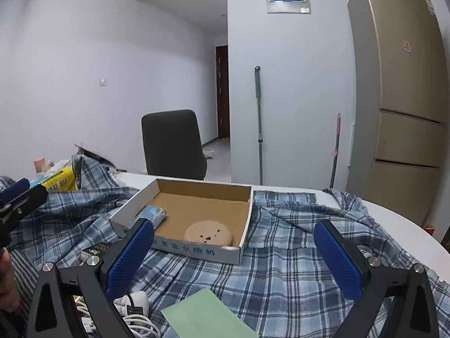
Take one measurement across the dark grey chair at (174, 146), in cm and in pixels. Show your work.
Physical size ≈ 38.1 cm
Edge pixels: (143, 150), (201, 143)
Size in the image = sqrt((201 - 143)^2 + (150 - 143)^2) = 58 px
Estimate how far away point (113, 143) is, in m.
1.769
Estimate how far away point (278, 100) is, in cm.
129.4
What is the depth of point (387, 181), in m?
0.749
